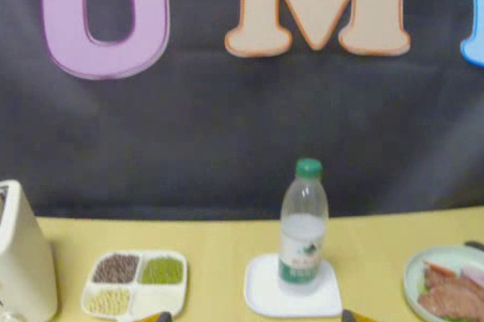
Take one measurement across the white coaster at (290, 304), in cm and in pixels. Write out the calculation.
True size ≈ 13.5 cm
Edges: (244, 286), (337, 286)
Apparent size = 337 − 244 = 93 px
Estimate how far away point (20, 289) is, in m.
0.34
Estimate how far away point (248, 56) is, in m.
0.56
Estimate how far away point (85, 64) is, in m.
0.54
